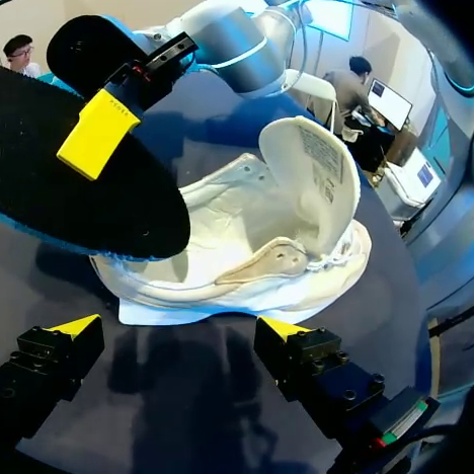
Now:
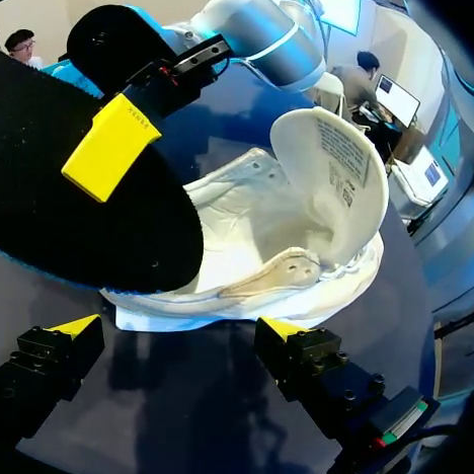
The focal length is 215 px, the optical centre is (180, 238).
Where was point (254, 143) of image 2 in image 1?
[245, 149]
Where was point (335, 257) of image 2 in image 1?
[321, 249]
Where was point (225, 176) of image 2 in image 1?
[219, 179]
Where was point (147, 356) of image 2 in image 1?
[148, 348]
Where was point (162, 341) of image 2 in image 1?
[163, 334]
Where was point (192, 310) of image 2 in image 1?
[189, 297]
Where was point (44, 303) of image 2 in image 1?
[47, 301]
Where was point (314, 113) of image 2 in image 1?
[296, 121]
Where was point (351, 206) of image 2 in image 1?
[333, 201]
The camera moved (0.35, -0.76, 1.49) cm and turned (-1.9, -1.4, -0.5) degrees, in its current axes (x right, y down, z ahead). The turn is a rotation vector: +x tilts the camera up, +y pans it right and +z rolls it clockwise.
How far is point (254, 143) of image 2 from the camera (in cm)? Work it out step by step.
In image 1: (245, 149)
Lens distortion: too large to triangulate
Depth ≈ 32.0 cm
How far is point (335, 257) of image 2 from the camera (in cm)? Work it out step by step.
In image 1: (321, 249)
Lens distortion: too large to triangulate
Depth ≈ 9.9 cm
